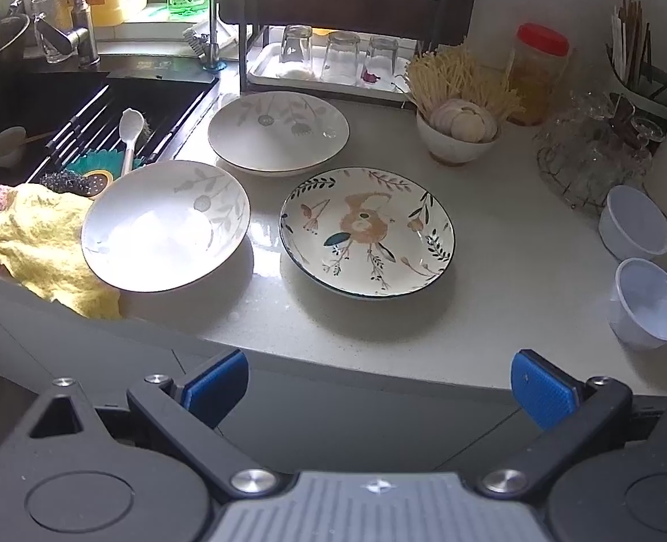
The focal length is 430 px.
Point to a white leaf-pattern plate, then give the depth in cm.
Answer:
(163,225), 45.0 cm

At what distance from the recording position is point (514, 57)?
60.4cm

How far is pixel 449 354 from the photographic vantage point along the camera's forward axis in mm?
389

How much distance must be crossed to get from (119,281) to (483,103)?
0.484 metres

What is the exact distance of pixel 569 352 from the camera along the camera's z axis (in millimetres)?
396

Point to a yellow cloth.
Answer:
(39, 244)

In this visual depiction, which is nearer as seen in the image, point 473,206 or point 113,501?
point 113,501

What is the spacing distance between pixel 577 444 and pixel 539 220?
511 mm

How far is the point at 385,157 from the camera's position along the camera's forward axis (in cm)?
55.8

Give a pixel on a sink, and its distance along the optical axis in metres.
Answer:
(39, 125), 0.781 metres

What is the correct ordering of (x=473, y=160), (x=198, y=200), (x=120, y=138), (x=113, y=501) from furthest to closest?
(x=120, y=138) > (x=473, y=160) > (x=198, y=200) > (x=113, y=501)

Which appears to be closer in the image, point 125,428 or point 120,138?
point 125,428

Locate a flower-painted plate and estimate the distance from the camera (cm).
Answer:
(368, 232), 46.2 cm

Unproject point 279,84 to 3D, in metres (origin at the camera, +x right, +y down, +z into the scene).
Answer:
(-0.090, -0.290, 0.626)

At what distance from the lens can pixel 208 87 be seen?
0.652 m

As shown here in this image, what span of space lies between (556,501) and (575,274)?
48.8cm

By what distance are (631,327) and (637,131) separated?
0.996 ft

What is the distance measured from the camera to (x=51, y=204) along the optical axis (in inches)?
17.37

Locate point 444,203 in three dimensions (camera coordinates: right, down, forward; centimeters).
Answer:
(13.6, -8.3, 51.3)

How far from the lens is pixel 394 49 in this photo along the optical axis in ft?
2.003

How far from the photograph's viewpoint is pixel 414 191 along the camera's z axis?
482 millimetres
